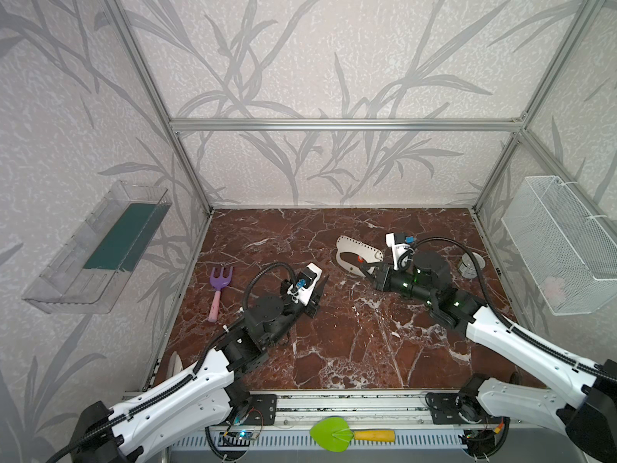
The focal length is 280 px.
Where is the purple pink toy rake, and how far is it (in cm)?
(222, 281), 99.2 cm
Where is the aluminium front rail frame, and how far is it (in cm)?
(288, 408), 76.8 cm
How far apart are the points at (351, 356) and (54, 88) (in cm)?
95.2
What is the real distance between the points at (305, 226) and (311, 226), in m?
0.02
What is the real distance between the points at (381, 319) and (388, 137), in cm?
64.0
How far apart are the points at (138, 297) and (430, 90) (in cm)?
110.2
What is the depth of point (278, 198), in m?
1.25
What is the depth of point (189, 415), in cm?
56.0
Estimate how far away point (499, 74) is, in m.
0.87
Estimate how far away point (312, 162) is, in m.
1.11
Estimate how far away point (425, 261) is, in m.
0.57
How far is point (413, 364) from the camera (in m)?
0.83
